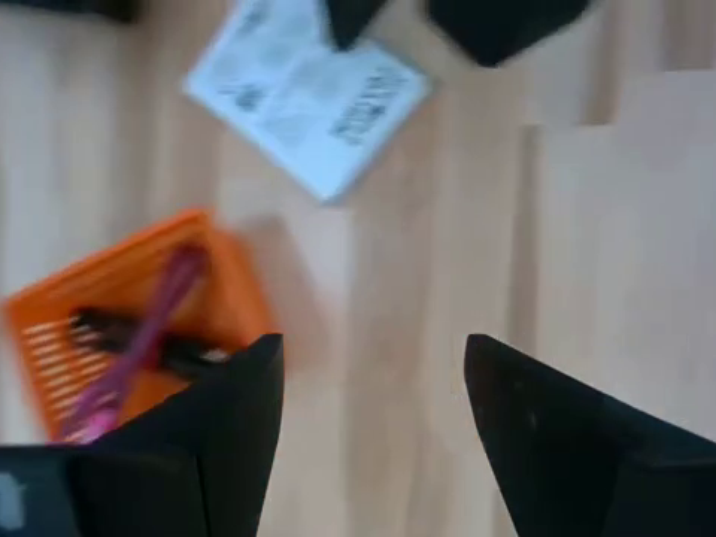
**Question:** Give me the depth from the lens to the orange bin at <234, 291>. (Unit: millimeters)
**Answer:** It's 248 mm away.

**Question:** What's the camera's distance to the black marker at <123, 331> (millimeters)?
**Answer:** I'd say 296 mm.

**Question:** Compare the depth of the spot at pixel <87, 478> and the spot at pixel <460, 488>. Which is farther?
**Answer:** The spot at pixel <460, 488>, by depth.

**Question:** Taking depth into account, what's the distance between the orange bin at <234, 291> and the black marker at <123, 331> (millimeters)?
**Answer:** Looks like 101 mm.

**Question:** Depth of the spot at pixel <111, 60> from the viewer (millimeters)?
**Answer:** I'd say 318 mm.

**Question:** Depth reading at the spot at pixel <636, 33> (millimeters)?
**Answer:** The camera is 253 mm from the spot at pixel <636, 33>.

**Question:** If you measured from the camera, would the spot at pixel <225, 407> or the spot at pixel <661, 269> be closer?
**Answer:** The closer one is the spot at pixel <225, 407>.

